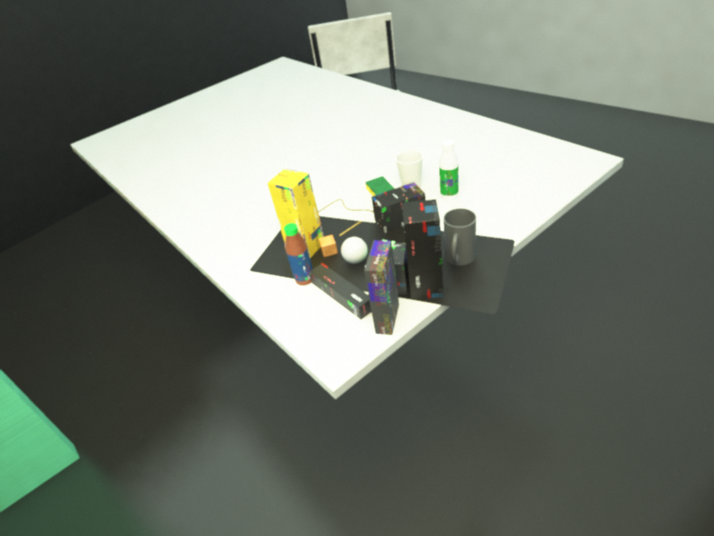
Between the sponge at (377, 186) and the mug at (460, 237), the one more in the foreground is the mug.
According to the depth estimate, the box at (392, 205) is 1.26 metres from the camera.
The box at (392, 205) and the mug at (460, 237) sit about 0.22 metres from each other.
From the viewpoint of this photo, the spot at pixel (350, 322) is 1.09 metres away.
